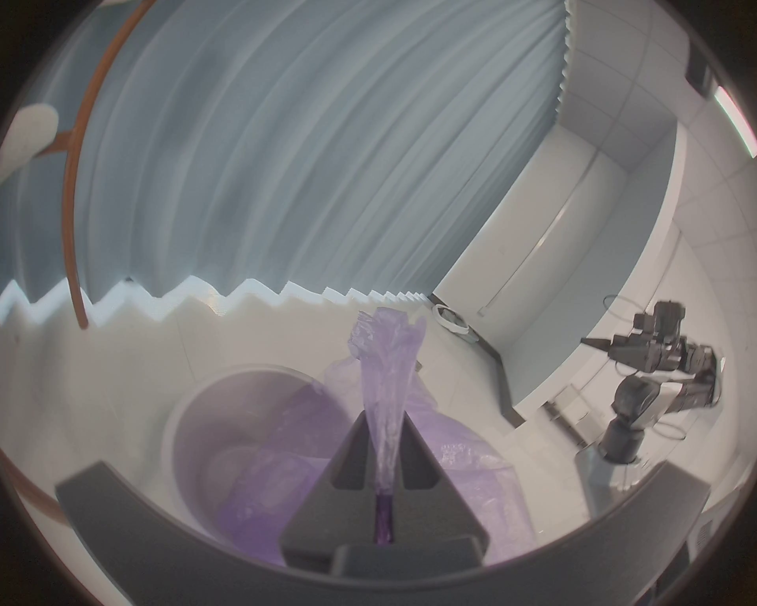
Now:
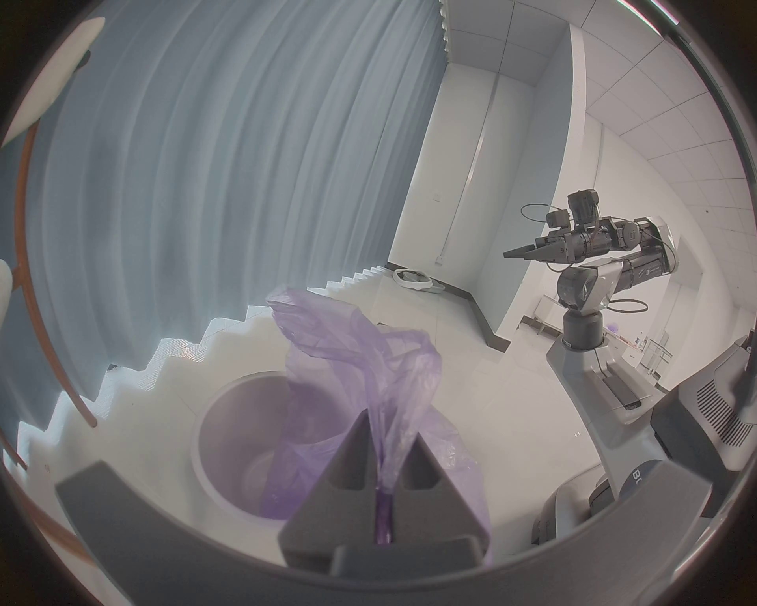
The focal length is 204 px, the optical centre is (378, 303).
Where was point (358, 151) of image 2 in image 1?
[450, 177]
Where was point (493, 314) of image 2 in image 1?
[519, 386]
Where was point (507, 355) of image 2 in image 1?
[515, 431]
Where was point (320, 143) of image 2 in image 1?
[421, 154]
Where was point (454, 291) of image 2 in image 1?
[486, 347]
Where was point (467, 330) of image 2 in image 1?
[486, 391]
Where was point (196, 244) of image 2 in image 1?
[265, 200]
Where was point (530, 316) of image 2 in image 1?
[550, 400]
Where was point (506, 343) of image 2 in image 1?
[521, 421]
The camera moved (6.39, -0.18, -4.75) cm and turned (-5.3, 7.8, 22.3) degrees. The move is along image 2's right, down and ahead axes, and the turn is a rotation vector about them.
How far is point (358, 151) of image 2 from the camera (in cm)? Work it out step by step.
Match in image 1: (450, 177)
Lens distortion: too large to triangulate
Estimated depth ≈ 91.7 cm
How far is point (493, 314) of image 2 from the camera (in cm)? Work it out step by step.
Match in image 1: (519, 386)
Lens distortion: too large to triangulate
Estimated depth ≈ 134.1 cm
